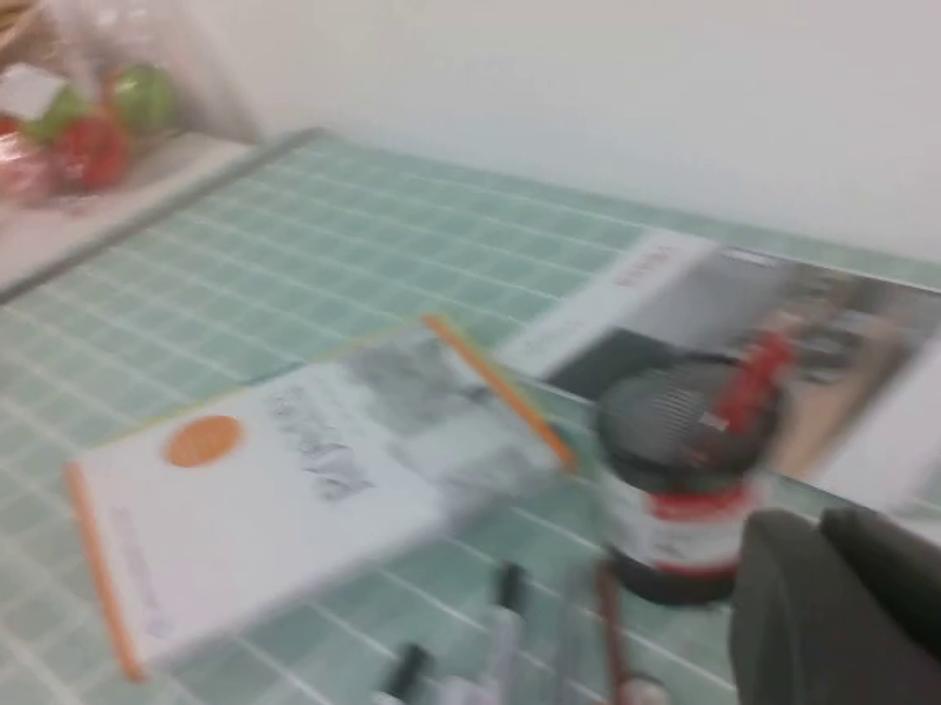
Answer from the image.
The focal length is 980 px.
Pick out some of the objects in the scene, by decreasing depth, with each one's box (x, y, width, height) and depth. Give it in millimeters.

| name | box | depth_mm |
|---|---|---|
| green toy fruit | [107, 63, 70, 72] | 1183 |
| red toy fruit | [54, 115, 74, 75] | 1122 |
| green toy fruit | [21, 84, 73, 61] | 1120 |
| white book | [67, 317, 507, 362] | 558 |
| black plastic object | [595, 354, 187, 252] | 478 |
| black cylindrical container | [595, 356, 187, 250] | 459 |

